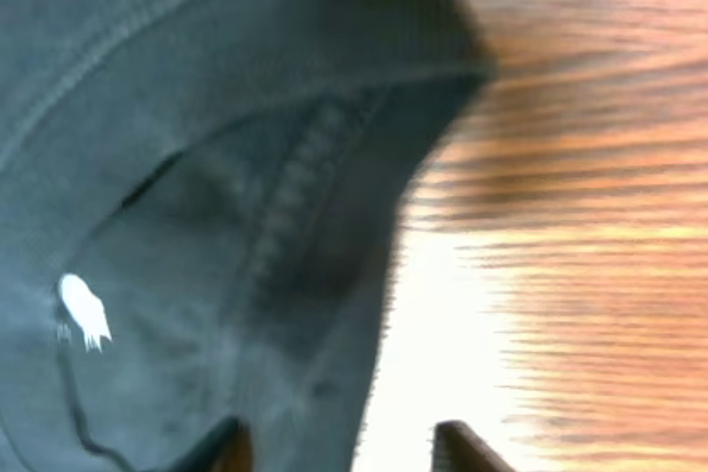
Where does the grey garment at x=144, y=115 lie vertically with respect to the gripper's line of approach, according to the wrist camera?
1) 2 in up
2) 2 in down

1

For alignment with the grey garment at x=144, y=115, is a left correction of the hand required?
1) No
2) Yes

2

How far apart sideways are the gripper tips and the small white logo at x=83, y=305, and in what direction?
1) 3 in right
2) 3 in left

2

